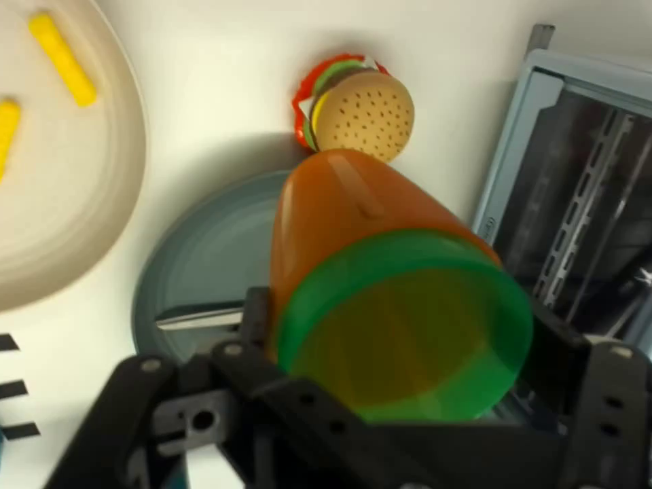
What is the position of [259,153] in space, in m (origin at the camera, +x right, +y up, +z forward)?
(-0.049, 0.067, 0.364)

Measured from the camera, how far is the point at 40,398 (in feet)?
1.339

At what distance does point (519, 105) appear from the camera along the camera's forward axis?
1.230 feet

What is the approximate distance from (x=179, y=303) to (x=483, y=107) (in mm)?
289

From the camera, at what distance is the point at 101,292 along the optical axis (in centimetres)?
37.7

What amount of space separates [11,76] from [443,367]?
290 millimetres

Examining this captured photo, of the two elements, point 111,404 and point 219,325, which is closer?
point 111,404

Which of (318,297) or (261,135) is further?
(261,135)

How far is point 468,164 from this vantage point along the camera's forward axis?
43.1 cm

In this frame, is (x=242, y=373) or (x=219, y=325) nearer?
(x=242, y=373)

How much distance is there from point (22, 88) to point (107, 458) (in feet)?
0.937

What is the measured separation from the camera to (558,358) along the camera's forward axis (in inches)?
5.29

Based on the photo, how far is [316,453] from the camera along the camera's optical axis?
0.081m

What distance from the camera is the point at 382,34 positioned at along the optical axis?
0.351 m

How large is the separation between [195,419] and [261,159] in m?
0.274

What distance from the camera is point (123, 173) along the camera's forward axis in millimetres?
323

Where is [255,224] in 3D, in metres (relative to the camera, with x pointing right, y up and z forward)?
(-0.055, 0.016, 0.386)

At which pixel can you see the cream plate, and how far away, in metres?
(49, 224), 0.333 metres
